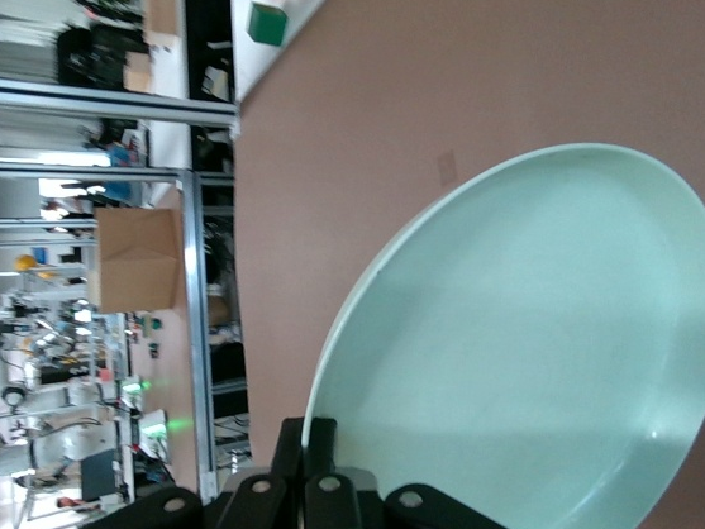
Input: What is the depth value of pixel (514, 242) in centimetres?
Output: ~15.6 cm
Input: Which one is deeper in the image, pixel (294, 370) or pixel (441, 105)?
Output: pixel (294, 370)
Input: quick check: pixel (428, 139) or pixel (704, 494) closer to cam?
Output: pixel (704, 494)
